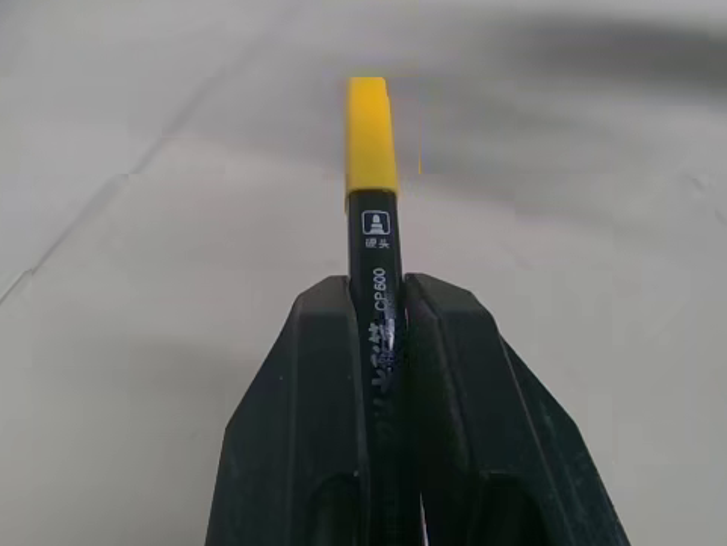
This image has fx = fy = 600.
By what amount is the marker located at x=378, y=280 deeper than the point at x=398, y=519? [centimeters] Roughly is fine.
2 cm.
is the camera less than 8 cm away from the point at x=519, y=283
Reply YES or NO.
NO.
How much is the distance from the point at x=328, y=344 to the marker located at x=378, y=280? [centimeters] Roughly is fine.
2 cm.
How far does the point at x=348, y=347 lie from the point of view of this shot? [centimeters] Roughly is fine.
7 cm.
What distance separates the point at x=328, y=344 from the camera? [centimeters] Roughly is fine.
7 cm.
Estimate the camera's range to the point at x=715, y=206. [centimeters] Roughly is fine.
22 cm.
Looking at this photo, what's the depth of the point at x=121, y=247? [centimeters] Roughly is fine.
21 cm.
